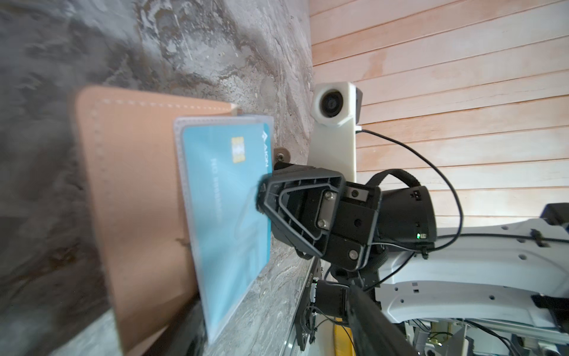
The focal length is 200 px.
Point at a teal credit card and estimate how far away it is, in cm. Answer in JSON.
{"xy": [224, 146], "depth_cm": 8.5}
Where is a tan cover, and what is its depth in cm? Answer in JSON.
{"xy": [125, 120], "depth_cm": 5.8}
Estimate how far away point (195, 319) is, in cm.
7.6
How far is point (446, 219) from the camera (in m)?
0.607
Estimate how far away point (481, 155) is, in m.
0.543
